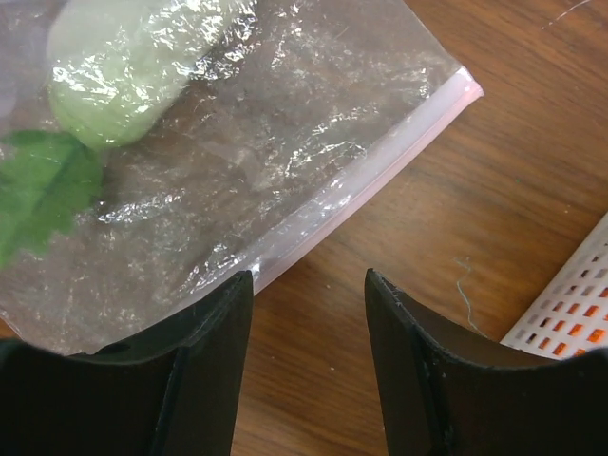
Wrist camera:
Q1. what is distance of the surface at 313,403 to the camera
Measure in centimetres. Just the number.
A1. 21.6

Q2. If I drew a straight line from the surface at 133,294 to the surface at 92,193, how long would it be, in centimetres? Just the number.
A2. 5.7

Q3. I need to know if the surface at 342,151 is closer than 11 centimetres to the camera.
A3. No.

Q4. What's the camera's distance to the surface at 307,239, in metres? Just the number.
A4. 0.206

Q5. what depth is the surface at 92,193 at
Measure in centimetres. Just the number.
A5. 18.9

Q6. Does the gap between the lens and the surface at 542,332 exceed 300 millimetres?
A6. No.

